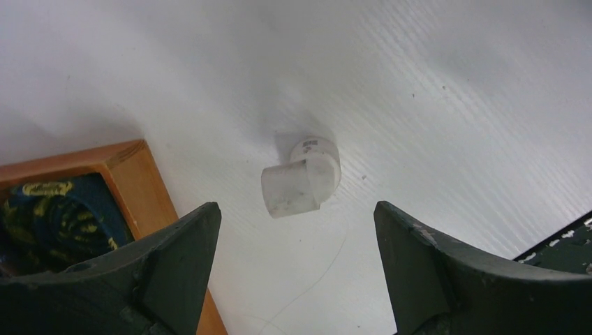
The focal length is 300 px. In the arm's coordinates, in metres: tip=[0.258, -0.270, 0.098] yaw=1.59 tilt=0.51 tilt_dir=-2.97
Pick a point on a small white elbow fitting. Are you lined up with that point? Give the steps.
Small white elbow fitting: pixel (299, 183)
Going straight down, the gripper lands at: (301, 178)
Gap right in the picture ~ -0.002 m
Gap up in the picture ~ -0.003 m
Picture right, in the arm's axes = (cos(yaw), sin(yaw)) = (cos(1.59), sin(1.59)) = (-0.019, 1.000)
Picture up, in the arm's axes = (-sin(yaw), cos(yaw)) = (-1.000, -0.019)
Move = gap right * picture right + gap up * picture up = -0.002 * (-0.019, 1.000) + (-0.003) * (-1.000, -0.019) = (0.003, -0.002) m
Goal = tip + move = (0.258, -0.270) + (0.003, -0.002) = (0.261, -0.272) m
Distance to move = sqrt(0.003**2 + (-0.002)**2) = 0.004 m
Lined up (within 0.02 m)? 0.004 < 0.02, so yes
